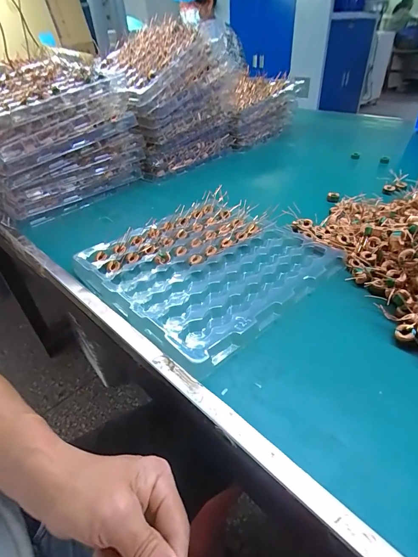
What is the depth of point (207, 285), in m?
0.437
